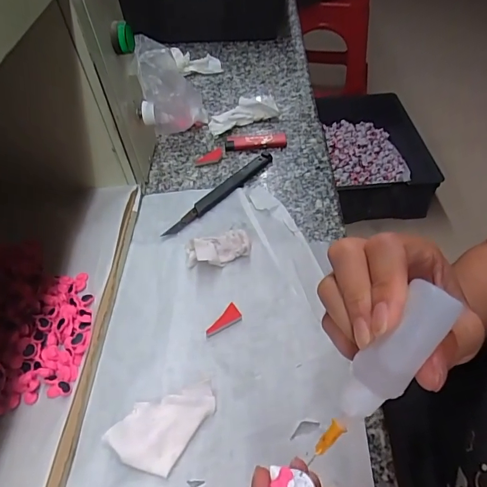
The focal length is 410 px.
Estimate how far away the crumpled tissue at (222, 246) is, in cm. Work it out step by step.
Edges: (187, 257), (251, 243)
Real size across the line of sight ≈ 6.3 cm
Size in pixels = √((251 - 187)² + (257 - 243)²) = 66 px
Depth = focal length · real size / size in pixels = 410 · 6.3 / 66 = 39.1 cm
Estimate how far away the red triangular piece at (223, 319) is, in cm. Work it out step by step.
Edges: (235, 305), (207, 337)
Real size across the line of sight ≈ 3.6 cm
Size in pixels = √((235 - 207)² + (337 - 305)²) = 43 px
Depth = focal length · real size / size in pixels = 410 · 3.6 / 43 = 34.3 cm
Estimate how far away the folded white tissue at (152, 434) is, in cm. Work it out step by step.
Edges: (209, 380), (143, 471)
Real size across the line of sight ≈ 8.1 cm
Size in pixels = √((209 - 143)² + (471 - 380)²) = 112 px
Depth = focal length · real size / size in pixels = 410 · 8.1 / 112 = 29.7 cm
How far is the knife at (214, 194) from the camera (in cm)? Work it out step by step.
Edges: (162, 236), (271, 155)
Real size across the line of sight ≈ 15.1 cm
Size in pixels = √((271 - 162)² + (236 - 155)²) = 136 px
Depth = focal length · real size / size in pixels = 410 · 15.1 / 136 = 45.5 cm
